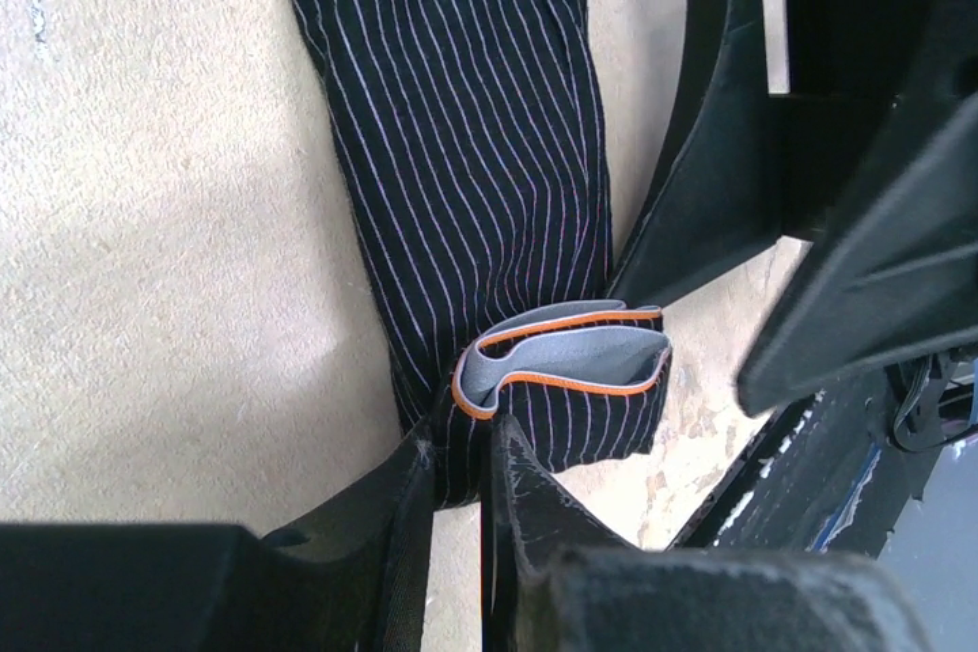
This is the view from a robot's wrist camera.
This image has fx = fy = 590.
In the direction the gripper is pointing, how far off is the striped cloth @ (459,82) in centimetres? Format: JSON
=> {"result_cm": 8.2}
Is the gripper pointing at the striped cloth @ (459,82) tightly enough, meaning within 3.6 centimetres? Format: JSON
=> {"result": false}
